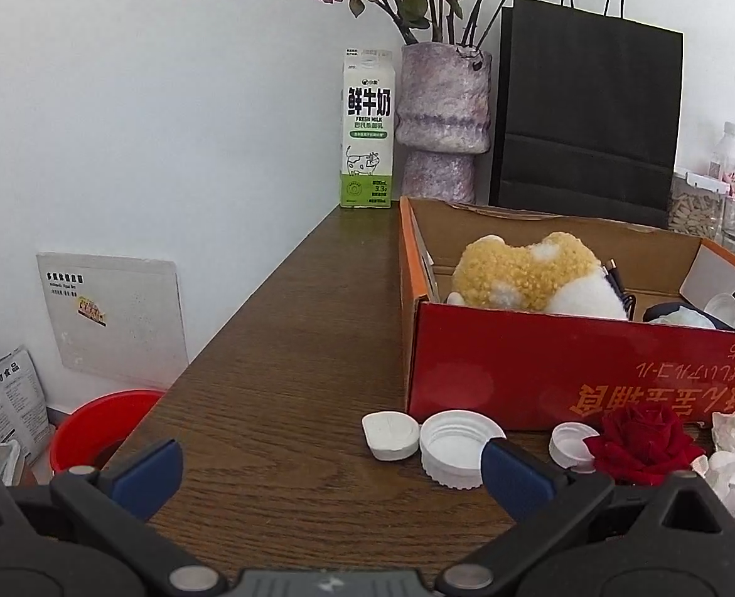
What's the camera's distance to point <435, 34>? No need to be exact.
54 cm.
What's the camera's distance to point <375, 177>? No need to be exact.
65 cm.
What's the camera's distance to point <606, 249>? No need to be exact.
42 cm.
What's the camera's distance to point <518, 21>? No need to be exact.
53 cm.
What's the camera's distance to point <381, 21>? No need to be exact.
64 cm.
What's the camera's distance to point <22, 370>? No need to be exact.
106 cm.
How far is point <299, 390> from me, looking through this camera? No need to be exact.
26 cm.
